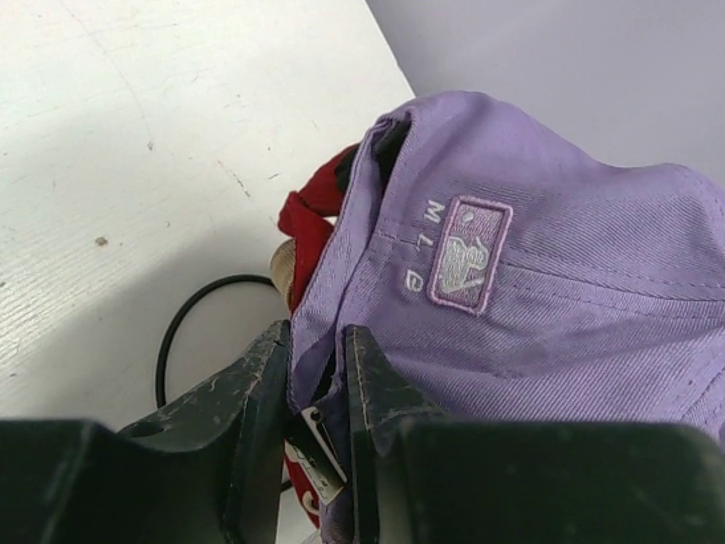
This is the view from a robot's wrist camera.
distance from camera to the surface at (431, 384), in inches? 5.2 in
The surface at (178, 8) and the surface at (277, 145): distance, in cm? 11.9 cm
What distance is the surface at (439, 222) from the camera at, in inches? 6.0 in
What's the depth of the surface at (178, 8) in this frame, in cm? 37.1 cm
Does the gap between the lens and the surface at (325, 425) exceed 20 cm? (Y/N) N
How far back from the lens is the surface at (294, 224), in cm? 16.4 cm
